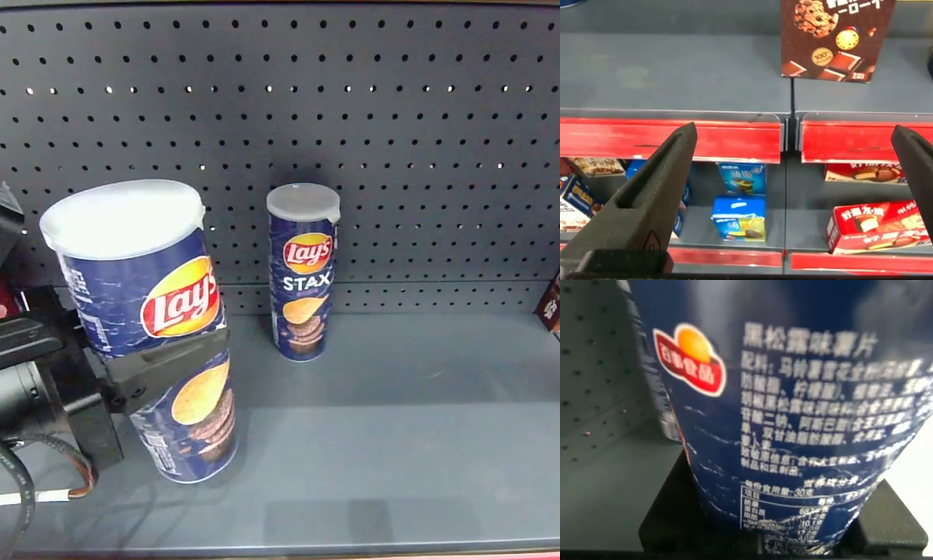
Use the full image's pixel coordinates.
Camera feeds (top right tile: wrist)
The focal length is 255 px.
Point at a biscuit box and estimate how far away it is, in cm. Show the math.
Position in the image: (834, 39)
Edges: (781, 41), (883, 41)
Size in pixels = 883 - 781 = 102 px
Actual size ≈ 9.2 cm
Depth = focal length * actual size / size in pixels = 255 * 9.2 / 102 = 23.0 cm
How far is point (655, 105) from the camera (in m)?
0.238
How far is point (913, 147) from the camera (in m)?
0.103
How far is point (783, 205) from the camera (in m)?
0.539
